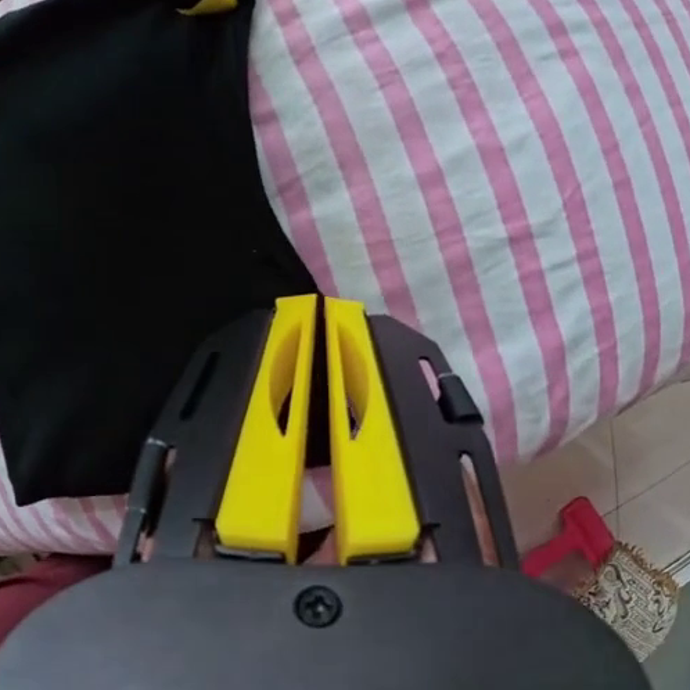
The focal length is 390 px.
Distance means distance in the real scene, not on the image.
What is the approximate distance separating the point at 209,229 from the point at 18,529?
0.337 meters

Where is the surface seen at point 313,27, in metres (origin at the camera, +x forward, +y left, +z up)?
(0.174, 0.016, 0.179)

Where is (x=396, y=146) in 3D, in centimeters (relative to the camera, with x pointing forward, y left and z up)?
(18.5, -2.8, 10.3)

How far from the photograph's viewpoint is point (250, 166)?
0.182 m

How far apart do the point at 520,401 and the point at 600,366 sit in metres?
0.055

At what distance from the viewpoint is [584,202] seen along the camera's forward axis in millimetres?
182

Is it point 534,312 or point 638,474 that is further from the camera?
point 638,474

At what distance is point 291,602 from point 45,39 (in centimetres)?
31.6

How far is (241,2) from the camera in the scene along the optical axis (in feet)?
0.549

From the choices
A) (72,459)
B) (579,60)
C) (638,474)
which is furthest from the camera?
(638,474)

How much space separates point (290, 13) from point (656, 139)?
0.766ft

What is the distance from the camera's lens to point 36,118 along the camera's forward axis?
170 mm

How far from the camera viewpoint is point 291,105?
0.186 meters

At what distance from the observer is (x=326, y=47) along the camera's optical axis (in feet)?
0.578

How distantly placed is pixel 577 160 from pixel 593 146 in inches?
0.61

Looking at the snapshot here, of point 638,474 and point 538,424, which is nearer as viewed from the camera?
point 538,424

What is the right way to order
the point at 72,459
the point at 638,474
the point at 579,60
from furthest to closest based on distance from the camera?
the point at 638,474 > the point at 72,459 > the point at 579,60

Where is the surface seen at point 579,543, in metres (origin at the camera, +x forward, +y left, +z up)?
(0.825, -0.596, -0.513)

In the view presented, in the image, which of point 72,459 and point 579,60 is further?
point 72,459

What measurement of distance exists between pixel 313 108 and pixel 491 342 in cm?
15.9

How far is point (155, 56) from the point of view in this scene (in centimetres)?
16.0

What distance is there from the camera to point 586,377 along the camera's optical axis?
205mm

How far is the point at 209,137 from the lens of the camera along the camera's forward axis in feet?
0.555
